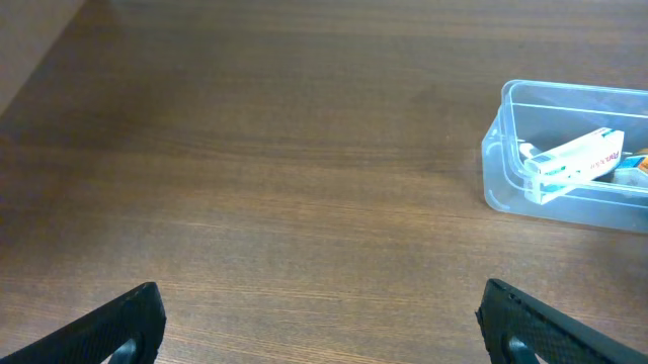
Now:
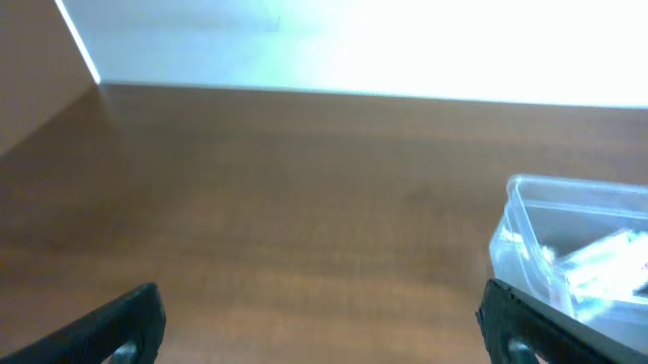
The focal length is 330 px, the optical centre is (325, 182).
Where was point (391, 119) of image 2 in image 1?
[403, 15]
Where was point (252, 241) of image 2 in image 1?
[276, 139]
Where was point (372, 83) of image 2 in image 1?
out of view
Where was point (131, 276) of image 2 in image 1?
[179, 171]
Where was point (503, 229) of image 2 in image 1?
[495, 127]
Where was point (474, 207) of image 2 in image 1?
[474, 106]
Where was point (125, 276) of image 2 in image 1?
[174, 171]
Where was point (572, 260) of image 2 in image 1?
[548, 153]
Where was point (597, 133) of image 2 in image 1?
[615, 26]
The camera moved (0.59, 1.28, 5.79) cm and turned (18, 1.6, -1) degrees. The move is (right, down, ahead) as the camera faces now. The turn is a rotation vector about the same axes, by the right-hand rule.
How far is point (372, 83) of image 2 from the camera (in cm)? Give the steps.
Same point in image 1: out of view, so can't triangulate
Depth by eye ≈ 65.3 cm
